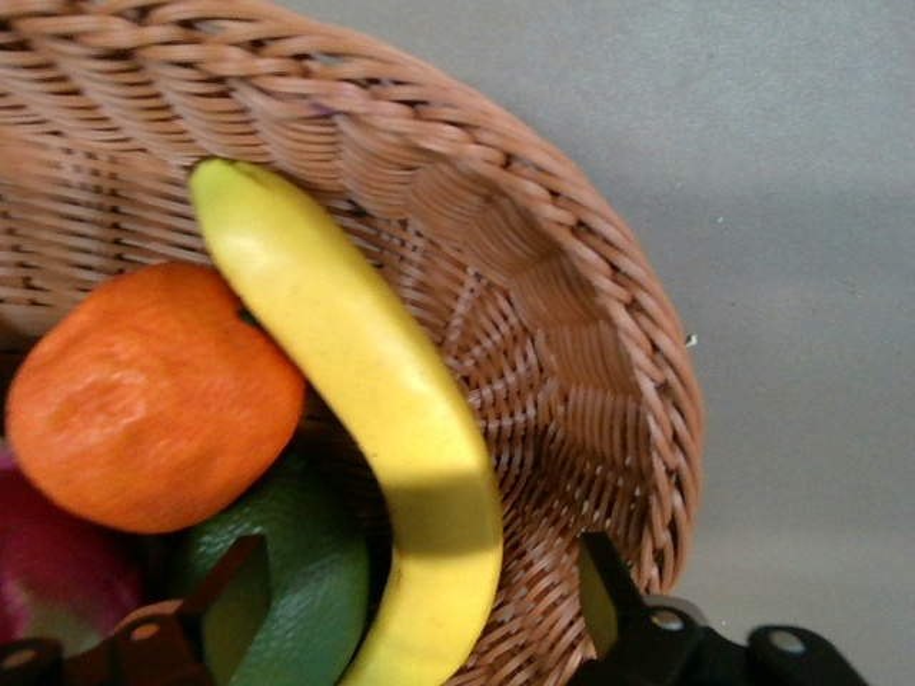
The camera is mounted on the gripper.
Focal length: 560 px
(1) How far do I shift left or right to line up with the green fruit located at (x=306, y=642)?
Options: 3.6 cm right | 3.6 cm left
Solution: 3.6 cm left
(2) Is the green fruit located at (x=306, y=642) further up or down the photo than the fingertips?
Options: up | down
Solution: down
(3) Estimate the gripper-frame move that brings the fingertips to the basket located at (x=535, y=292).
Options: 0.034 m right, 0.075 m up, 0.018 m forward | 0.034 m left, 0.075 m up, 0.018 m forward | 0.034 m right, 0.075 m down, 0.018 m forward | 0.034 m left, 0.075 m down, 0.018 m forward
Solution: 0.034 m right, 0.075 m up, 0.018 m forward
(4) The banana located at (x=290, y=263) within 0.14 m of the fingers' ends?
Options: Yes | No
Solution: Yes
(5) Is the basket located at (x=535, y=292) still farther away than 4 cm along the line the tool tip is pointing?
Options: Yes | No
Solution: No
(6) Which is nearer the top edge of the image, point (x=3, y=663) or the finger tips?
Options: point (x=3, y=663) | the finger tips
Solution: the finger tips
